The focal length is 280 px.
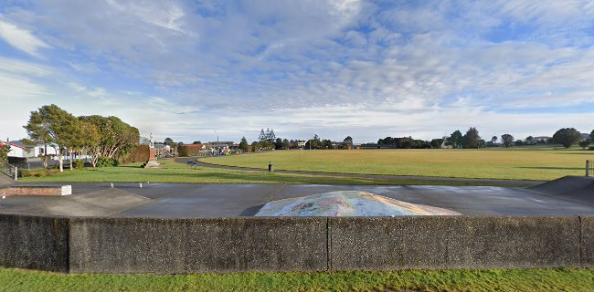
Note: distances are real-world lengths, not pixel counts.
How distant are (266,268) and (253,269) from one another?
0.22 meters

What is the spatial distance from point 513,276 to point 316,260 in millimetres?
3293

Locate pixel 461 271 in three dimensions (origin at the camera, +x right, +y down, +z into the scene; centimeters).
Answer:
(284, 218, 494)

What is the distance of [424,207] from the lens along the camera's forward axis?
28.0 ft

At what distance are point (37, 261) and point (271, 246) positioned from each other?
13.7 ft

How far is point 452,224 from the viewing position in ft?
16.5

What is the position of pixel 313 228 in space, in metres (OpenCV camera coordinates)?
(0.30, 1.44, 4.98)

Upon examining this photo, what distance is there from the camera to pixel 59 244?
16.4ft

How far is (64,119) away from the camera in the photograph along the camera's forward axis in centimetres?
2730

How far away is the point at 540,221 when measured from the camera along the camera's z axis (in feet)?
16.8

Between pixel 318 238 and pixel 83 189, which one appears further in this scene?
pixel 83 189

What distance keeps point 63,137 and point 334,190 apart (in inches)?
1080

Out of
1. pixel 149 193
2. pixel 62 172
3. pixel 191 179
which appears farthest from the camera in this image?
pixel 62 172

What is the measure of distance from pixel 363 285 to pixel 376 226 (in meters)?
1.01

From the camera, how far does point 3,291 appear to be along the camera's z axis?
14.2ft

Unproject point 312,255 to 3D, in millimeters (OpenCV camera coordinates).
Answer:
(278, 1912, 4945)

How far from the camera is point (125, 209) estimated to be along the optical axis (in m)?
10.2

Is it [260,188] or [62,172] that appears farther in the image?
[62,172]

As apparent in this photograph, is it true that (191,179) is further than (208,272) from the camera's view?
Yes

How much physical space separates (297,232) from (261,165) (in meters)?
31.6

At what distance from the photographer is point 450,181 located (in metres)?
19.4

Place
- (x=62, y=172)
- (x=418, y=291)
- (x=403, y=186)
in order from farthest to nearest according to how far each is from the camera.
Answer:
(x=62, y=172) > (x=403, y=186) > (x=418, y=291)

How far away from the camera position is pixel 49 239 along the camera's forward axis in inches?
199
